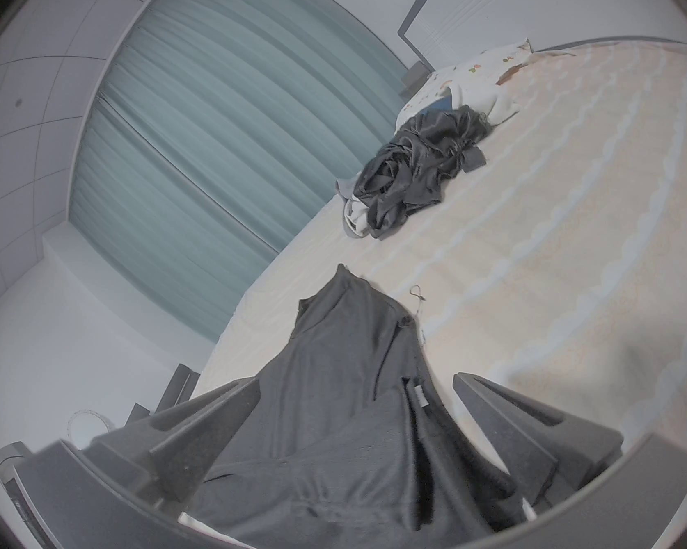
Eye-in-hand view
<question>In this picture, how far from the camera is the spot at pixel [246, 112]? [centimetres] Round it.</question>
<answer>120</answer>
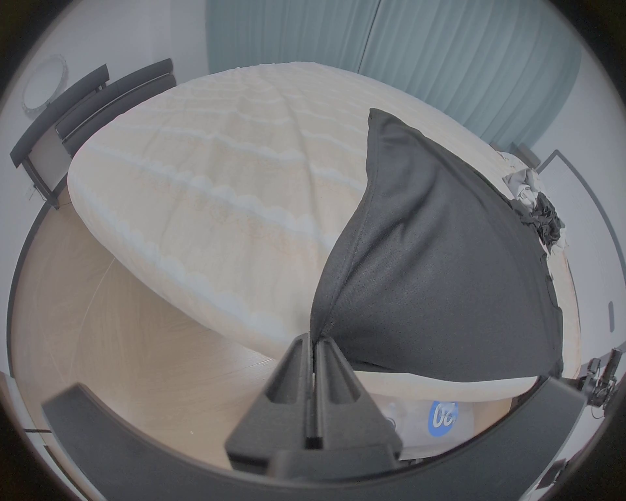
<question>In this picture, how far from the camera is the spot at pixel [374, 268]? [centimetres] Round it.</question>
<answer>12</answer>
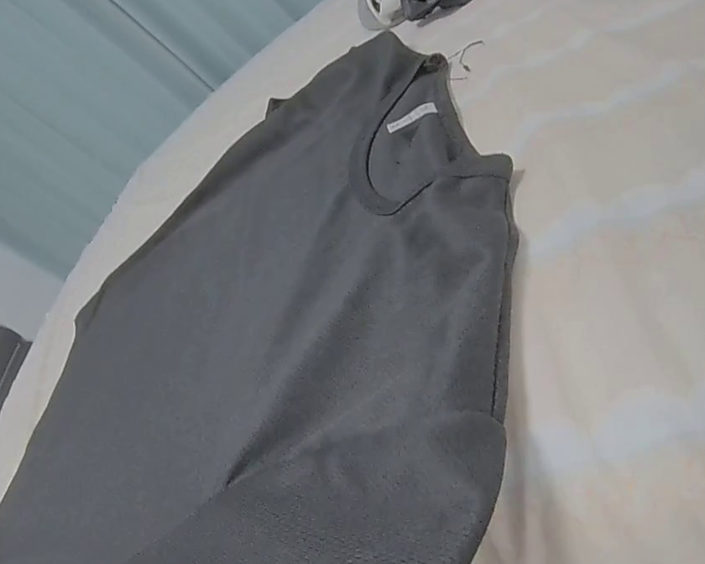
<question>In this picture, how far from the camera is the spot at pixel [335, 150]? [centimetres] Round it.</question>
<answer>33</answer>
